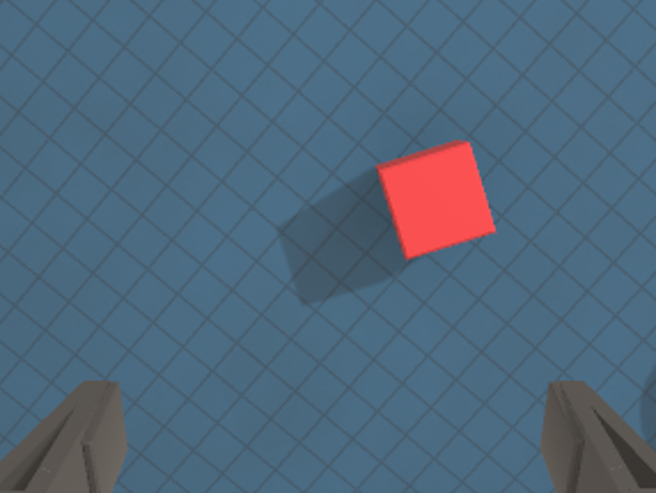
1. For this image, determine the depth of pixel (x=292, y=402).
269 mm.
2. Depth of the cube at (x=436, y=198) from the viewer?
226 mm.
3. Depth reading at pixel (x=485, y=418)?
268 mm.
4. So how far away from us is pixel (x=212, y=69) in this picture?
250 mm.
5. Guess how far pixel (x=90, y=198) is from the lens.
259 mm.
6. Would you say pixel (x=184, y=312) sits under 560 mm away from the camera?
Yes.
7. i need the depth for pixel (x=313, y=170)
255 mm.
